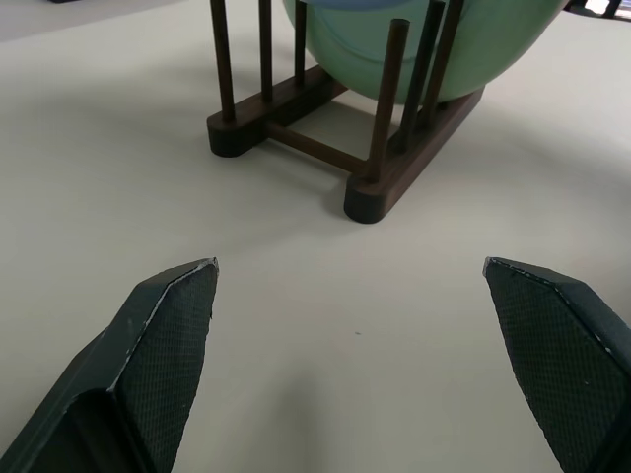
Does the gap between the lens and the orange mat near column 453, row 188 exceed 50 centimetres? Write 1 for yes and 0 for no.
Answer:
not visible
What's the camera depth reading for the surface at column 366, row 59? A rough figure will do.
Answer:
26 centimetres
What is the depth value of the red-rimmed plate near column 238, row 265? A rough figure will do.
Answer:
not in frame
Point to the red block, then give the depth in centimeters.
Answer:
no red block in this image
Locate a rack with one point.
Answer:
column 325, row 147
